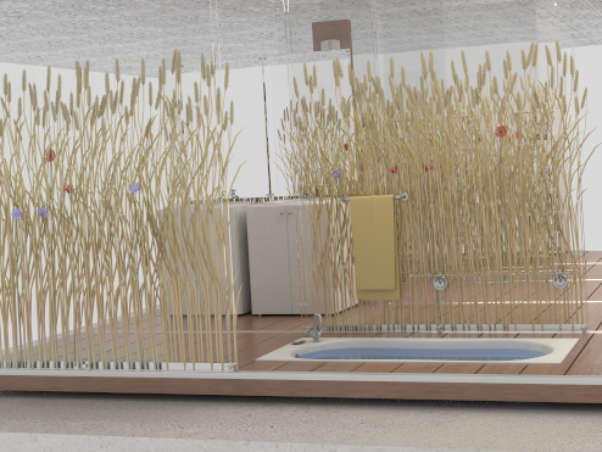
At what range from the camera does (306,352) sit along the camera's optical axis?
6.48 metres

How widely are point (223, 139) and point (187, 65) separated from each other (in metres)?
0.44

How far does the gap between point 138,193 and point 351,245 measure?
1.52 m

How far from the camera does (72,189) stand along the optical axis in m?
6.06

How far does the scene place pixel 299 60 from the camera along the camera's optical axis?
269 inches

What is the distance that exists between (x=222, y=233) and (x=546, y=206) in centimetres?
195

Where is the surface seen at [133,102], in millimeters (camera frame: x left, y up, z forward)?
(905, 667, 5877)

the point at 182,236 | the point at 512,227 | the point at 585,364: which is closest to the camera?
the point at 585,364

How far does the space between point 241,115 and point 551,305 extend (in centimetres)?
310

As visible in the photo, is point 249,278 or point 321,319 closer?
point 321,319

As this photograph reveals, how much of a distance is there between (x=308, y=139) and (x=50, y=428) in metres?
2.42

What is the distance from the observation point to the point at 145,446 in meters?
5.22

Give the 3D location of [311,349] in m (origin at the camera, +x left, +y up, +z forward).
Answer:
(-0.06, -0.73, 6.51)

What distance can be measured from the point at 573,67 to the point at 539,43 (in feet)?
0.81

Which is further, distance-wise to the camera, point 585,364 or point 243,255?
point 243,255

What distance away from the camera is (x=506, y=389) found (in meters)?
5.24

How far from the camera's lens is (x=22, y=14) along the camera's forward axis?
610 centimetres

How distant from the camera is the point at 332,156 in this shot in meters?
6.80

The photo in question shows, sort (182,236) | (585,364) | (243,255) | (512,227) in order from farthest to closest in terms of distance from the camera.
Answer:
(243,255), (512,227), (182,236), (585,364)

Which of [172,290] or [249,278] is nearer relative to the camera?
[172,290]

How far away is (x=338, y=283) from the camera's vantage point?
685 centimetres

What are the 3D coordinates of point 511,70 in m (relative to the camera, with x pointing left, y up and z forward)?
(-1.25, 0.93, 6.33)

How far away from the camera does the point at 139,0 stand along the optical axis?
582cm
